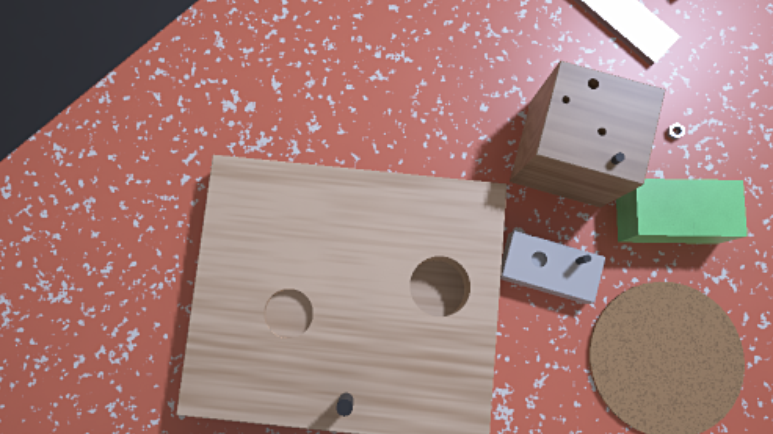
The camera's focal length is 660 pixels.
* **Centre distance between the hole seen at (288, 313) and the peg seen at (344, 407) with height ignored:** 0.064 meters
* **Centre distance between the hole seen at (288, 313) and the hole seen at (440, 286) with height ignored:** 0.097 meters
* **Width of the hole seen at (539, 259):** 0.010 meters
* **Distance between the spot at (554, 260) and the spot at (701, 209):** 0.097 meters
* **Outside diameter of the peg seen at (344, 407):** 0.009 meters
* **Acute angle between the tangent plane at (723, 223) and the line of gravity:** 90 deg
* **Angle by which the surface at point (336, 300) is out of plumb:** 90 deg
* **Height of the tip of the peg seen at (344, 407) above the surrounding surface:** 0.041 meters
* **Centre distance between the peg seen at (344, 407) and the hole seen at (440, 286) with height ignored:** 0.092 meters
